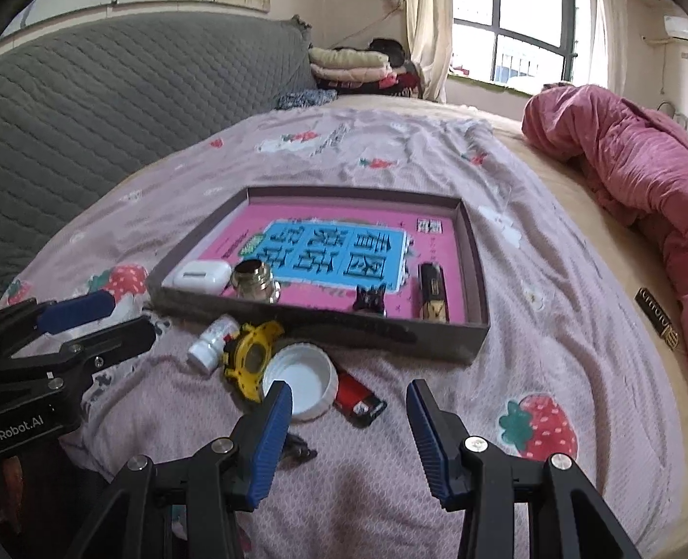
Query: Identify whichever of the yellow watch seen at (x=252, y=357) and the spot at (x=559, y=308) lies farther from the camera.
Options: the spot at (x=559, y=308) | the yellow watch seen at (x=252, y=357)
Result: the spot at (x=559, y=308)
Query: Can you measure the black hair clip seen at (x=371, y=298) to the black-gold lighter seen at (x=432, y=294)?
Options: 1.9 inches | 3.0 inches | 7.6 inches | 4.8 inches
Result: 1.9 inches
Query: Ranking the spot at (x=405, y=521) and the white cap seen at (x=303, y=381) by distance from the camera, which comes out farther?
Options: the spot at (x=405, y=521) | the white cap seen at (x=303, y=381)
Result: the white cap seen at (x=303, y=381)
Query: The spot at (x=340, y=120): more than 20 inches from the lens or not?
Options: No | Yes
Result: Yes
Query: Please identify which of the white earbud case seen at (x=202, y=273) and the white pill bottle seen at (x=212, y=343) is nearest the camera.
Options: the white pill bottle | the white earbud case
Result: the white pill bottle
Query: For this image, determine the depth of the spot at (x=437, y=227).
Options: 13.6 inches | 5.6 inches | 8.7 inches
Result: 13.6 inches
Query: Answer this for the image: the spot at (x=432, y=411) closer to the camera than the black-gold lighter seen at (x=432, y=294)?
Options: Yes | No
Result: Yes
